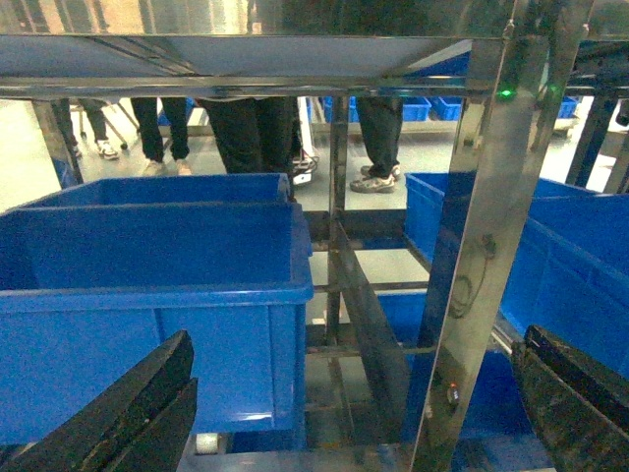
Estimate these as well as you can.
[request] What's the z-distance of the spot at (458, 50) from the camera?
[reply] approximately 24.7 centimetres
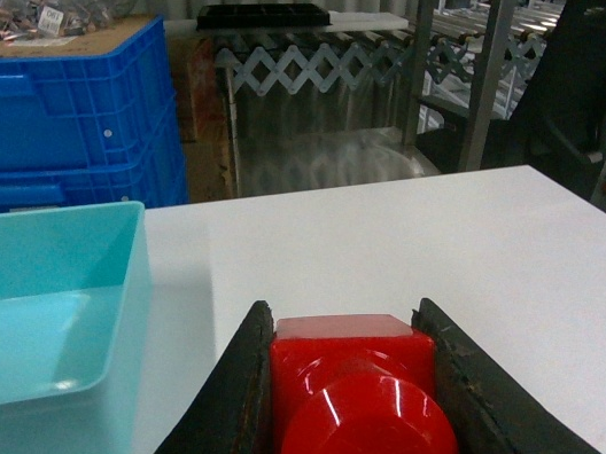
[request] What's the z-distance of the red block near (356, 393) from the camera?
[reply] approximately 6.9 centimetres
